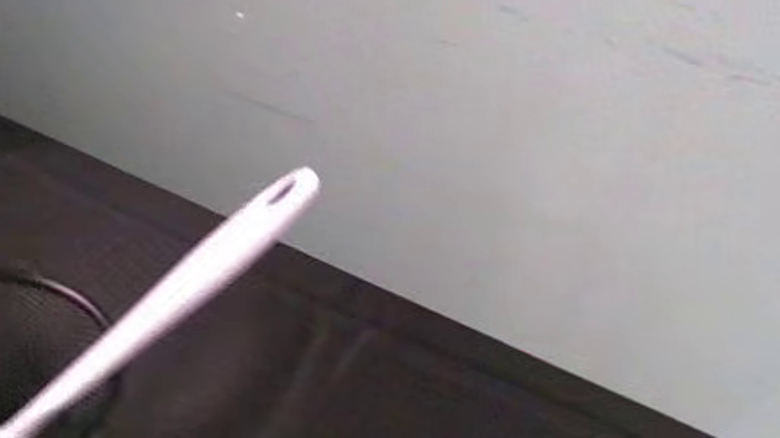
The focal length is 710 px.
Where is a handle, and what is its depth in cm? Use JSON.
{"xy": [238, 244], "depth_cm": 19.3}
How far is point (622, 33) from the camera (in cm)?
60.3
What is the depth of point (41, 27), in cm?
86.6
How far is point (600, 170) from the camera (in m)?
0.660
